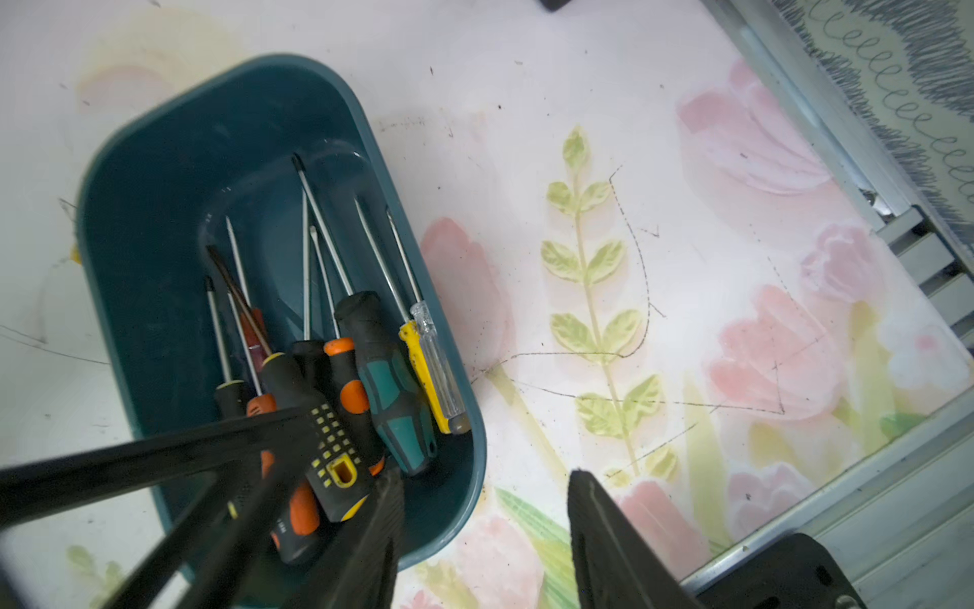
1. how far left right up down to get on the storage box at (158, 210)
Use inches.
8.2 in left, 1.5 in up.
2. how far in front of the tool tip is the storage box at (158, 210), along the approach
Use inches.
6.0 in.
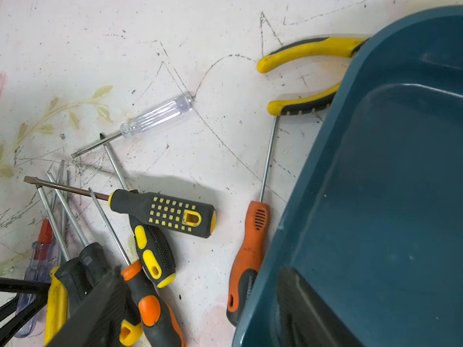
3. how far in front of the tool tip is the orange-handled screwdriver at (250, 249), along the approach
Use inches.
2.9 in.
